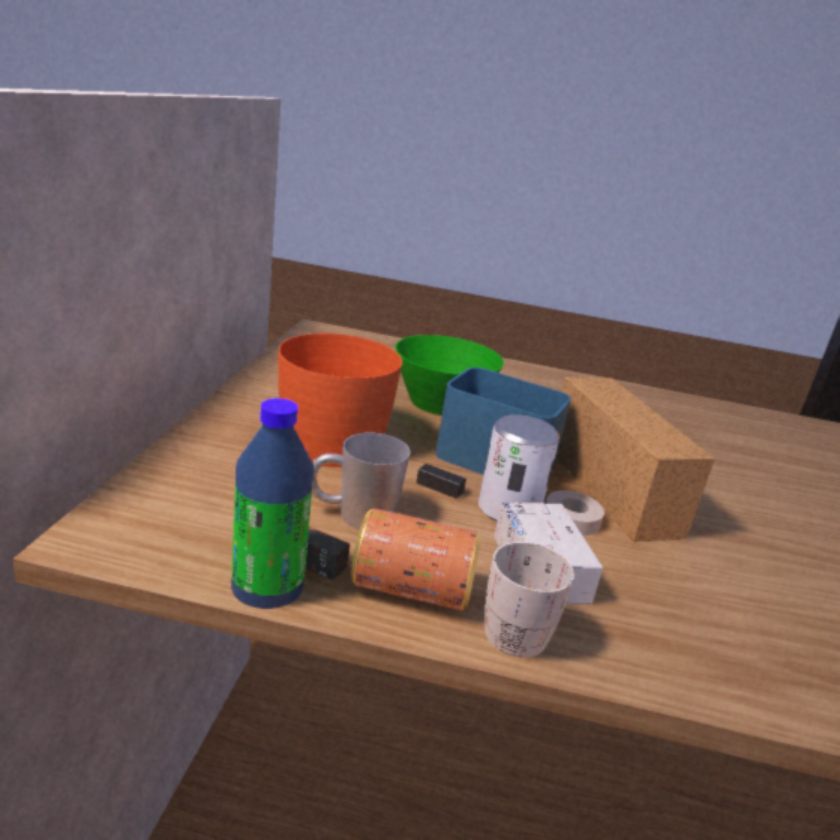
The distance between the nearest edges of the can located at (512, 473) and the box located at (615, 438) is 8.8 cm.
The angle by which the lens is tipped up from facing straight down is 65 deg.
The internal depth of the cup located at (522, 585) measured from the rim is 7.4 cm.
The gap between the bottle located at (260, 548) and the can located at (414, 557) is 4.2 cm.
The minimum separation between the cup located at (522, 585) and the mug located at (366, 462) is 15.2 cm.
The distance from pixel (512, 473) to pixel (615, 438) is 15.5 cm.
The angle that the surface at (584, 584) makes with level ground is 90 deg.
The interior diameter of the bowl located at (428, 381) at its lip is 16.1 cm.
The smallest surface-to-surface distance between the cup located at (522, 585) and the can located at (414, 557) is 1.3 cm.
